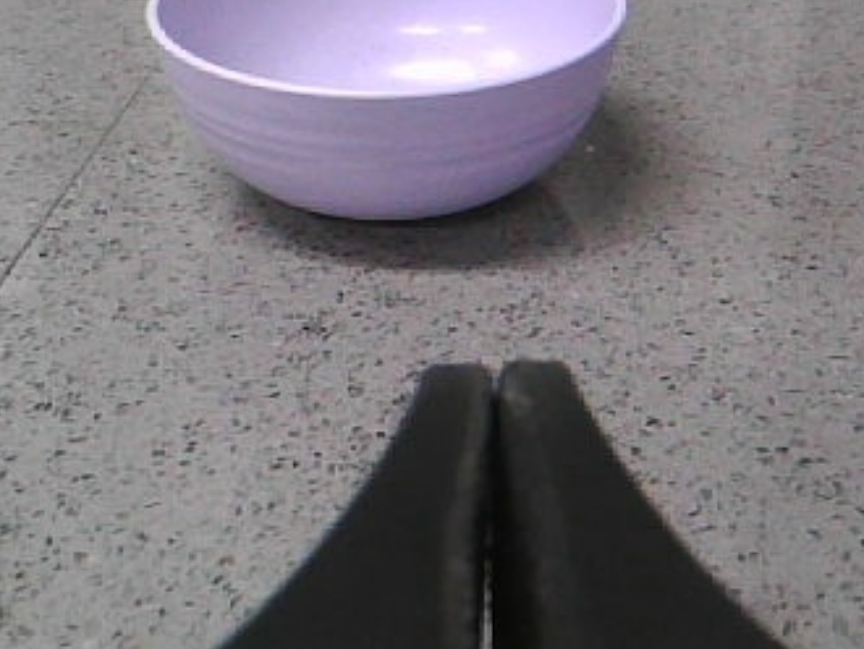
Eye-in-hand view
<question>Going 0.2 metres along the direction the fingers point: short of the bowl still?</question>
<answer>yes</answer>
<question>How far apart sideways are the gripper tips and the bowl, and in what direction? Give it in meters. Roughly is fine.</question>
<answer>Estimate: 0.03 metres to the left.</answer>
